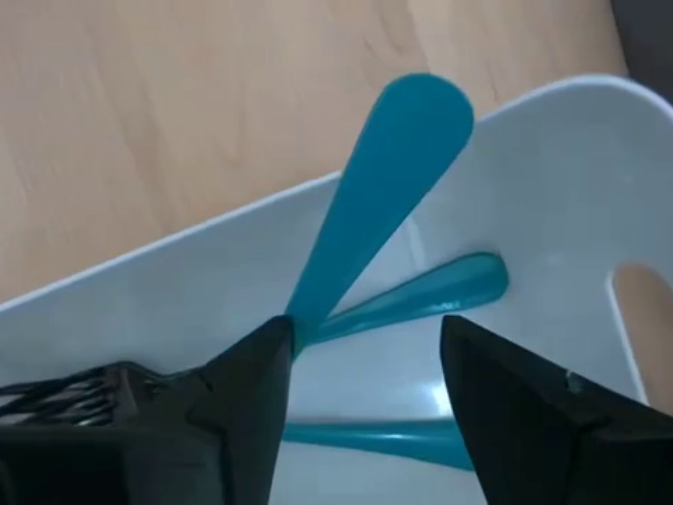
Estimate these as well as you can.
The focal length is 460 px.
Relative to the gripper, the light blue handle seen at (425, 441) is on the right.
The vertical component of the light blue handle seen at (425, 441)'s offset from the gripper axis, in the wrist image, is two inches down.
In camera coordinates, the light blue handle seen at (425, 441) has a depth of six inches.
